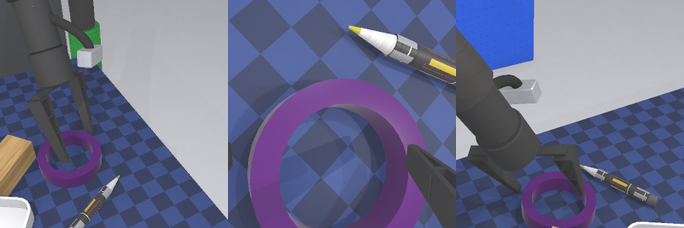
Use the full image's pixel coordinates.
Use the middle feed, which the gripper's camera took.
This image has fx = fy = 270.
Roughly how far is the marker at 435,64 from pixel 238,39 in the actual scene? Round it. Around 5 inches, point to point.
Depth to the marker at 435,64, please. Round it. Its depth is about 7 inches.
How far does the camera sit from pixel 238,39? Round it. Maybe 6 inches.
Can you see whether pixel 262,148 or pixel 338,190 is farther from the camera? That's pixel 338,190.
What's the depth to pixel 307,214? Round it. Somewhere near 6 inches.
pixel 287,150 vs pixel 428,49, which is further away Pixel 428,49 sits farther back.
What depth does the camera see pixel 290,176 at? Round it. Its depth is about 6 inches.
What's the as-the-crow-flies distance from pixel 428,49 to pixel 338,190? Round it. Just about 4 inches.
